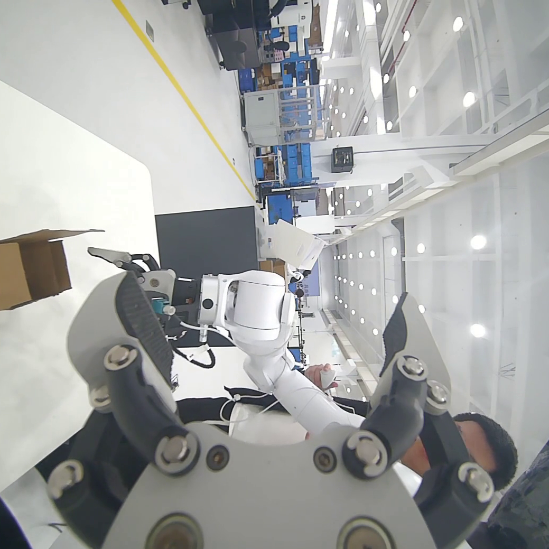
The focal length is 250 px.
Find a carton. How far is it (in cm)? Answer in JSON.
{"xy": [6, 276], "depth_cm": 28.1}
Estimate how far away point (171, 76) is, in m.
2.29
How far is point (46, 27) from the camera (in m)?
1.01
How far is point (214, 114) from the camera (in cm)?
361.2
